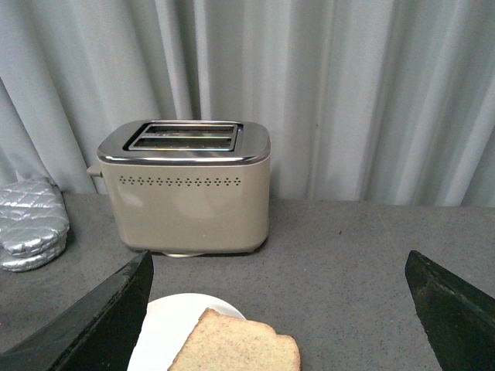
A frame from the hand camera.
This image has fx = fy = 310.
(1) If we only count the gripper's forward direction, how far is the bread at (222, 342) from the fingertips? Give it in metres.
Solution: 0.140 metres
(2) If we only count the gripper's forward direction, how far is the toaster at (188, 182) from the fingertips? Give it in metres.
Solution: 0.295 metres
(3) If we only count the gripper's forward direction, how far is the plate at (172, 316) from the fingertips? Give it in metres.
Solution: 0.192 metres
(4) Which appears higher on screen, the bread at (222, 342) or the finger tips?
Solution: the finger tips
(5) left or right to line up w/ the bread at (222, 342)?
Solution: left
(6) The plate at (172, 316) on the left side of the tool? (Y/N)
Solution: Y
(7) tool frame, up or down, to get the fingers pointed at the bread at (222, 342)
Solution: down
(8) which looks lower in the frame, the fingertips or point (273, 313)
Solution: point (273, 313)
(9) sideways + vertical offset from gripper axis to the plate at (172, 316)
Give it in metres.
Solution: 0.108 metres to the left and 0.281 metres down
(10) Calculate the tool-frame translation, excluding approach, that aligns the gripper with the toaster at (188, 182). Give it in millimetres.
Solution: 91 millimetres to the left and 133 millimetres down
